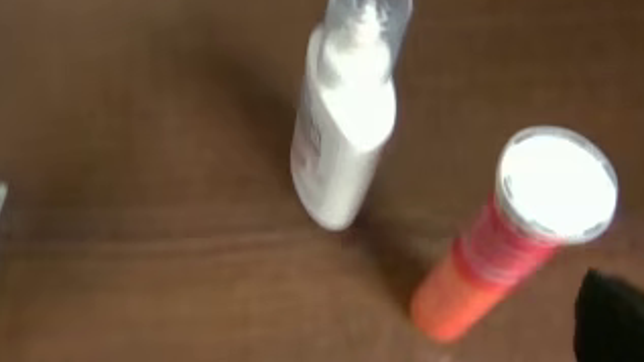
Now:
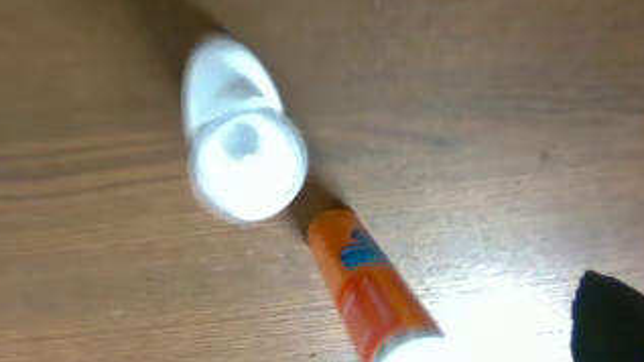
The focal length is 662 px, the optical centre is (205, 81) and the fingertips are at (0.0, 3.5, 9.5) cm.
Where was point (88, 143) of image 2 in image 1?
[197, 212]
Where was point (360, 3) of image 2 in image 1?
[430, 116]
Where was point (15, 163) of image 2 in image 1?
[127, 226]
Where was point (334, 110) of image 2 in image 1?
[416, 195]
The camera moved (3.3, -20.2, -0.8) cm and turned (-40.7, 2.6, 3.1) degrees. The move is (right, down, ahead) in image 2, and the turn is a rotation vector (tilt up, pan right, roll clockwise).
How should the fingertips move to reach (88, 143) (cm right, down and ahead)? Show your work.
Same point in image 1: (197, 212)
Lens distortion: small
Corrected for the turn = (197, 212) rotated by (40.7, -2.6, -3.1) degrees = (156, -292)
Parallax in y = -292 - 143 = -435 px
Pixels from centre = -292 - 81 = -373 px
Depth = (focal length · move down - pixels from centre · move ahead) / parallax = (662 · (-20.2) - (-373) · (-0.8)) / (-435) = (-13372.4 - 298.4) / (-435) = -13670.8 / (-435) = 31.4 cm
Right of the camera = (x - centre x) · depth / focal length = (88 - 205) · 31.4 / 662 = -5.5 cm
Down from the camera = (y - centre y) · depth / focal length = (143 - 81) · 31.4 / 662 = 2.9 cm
From the fingertips = (right, down, depth) - fingertips = (-5.5, 2.9, 31.4) - (0.0, 3.5, 9.5) = (-5.5, -0.6, 21.9) cm
Would the fingertips close on that exact spot? no
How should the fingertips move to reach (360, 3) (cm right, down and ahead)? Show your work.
Same point in image 1: (430, 116)
Lens distortion: small
Corrected for the turn = (430, 116) rotated by (40.7, -2.6, -3.1) degrees = (437, -443)
Parallax in y = -443 - 3 = -446 px
Pixels from centre = -443 - 81 = -524 px
Depth = (focal length · move down - pixels from centre · move ahead) / parallax = (662 · (-20.2) - (-524) · (-0.8)) / (-446) = (-13372.4 - 419.2) / (-446) = -13791.6 / (-446) = 30.9 cm
Right of the camera = (x - centre x) · depth / focal length = (360 - 205) · 30.9 / 662 = 7.2 cm
Down from the camera = (y - centre y) · depth / focal length = (3 - 81) · 30.9 / 662 = -3.6 cm
From the fingertips = (right, down, depth) - fingertips = (7.2, -3.6, 30.9) - (0.0, 3.5, 9.5) = (7.2, -7.1, 21.4) cm
Would the fingertips close on that exact spot? no
